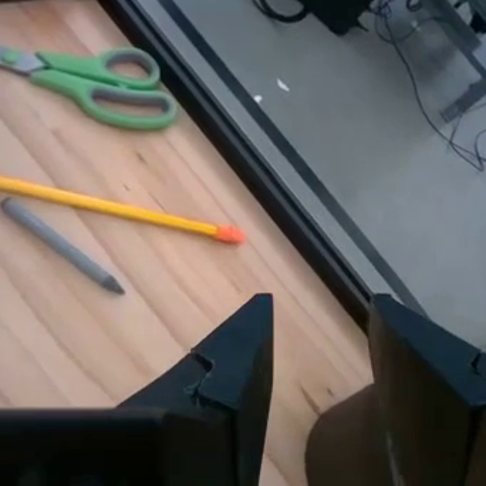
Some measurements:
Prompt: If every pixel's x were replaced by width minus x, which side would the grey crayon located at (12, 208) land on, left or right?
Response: right

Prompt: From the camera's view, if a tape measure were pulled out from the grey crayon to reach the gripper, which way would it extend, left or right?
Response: right

